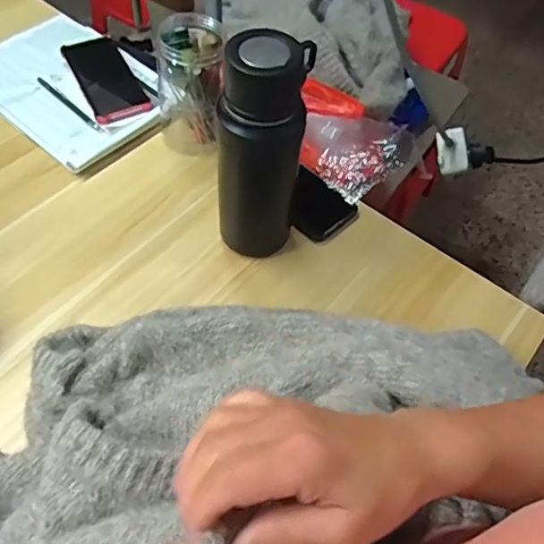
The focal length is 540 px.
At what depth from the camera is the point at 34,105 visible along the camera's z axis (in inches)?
29.01

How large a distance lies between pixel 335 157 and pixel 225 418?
0.484m

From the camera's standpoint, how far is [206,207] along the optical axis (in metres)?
0.664

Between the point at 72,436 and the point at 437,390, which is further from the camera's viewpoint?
the point at 437,390

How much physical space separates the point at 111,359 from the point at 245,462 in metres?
0.275

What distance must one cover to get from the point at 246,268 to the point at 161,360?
0.537 feet

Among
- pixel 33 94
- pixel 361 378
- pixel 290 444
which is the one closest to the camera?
pixel 290 444

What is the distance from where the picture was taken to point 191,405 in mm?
408

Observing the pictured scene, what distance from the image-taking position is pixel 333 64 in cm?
89.7

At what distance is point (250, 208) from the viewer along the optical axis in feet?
1.903

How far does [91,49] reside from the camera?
786 millimetres

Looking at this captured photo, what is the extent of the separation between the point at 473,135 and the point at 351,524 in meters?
1.871

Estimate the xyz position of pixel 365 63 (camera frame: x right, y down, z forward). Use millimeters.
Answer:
(154, -345, 891)

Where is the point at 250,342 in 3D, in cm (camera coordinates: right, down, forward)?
(-2.1, 6.7, 51.3)

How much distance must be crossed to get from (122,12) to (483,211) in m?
1.125

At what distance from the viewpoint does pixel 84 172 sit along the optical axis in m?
0.687

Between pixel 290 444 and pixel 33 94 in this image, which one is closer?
pixel 290 444

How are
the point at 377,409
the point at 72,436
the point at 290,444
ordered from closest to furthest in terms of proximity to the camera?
1. the point at 290,444
2. the point at 72,436
3. the point at 377,409

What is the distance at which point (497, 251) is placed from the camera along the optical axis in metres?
1.487

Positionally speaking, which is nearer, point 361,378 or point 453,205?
point 361,378

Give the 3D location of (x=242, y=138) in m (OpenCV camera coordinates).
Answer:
(-0.026, -0.121, 0.488)

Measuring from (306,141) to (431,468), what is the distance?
24.00 inches

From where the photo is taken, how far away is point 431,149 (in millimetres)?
695
